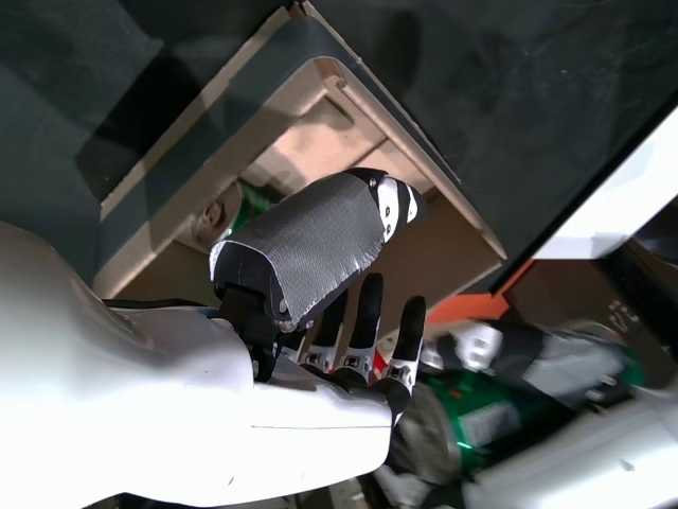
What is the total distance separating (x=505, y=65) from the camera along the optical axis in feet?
1.014

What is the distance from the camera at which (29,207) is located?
26.8 cm

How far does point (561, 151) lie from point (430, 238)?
172mm

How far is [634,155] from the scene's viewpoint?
0.448 meters

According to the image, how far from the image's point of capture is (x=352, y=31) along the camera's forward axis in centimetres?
25.2

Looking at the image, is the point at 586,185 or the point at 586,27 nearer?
the point at 586,27

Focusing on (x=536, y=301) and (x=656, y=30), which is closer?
(x=656, y=30)

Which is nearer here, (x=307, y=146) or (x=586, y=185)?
(x=307, y=146)

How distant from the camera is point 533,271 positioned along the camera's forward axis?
2.134m

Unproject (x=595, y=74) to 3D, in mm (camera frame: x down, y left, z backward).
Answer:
(-152, -211, -344)

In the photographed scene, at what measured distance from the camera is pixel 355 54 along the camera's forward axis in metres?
0.262

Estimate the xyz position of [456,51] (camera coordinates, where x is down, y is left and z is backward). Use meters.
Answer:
(-0.142, -0.078, -0.287)

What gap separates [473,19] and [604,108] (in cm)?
18.9

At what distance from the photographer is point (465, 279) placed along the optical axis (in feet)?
1.078

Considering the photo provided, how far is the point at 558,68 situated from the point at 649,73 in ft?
0.345

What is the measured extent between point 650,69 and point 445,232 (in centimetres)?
23.2

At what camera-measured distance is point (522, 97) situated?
339 mm

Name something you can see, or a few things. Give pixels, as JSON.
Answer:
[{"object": "can", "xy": [498, 407]}]
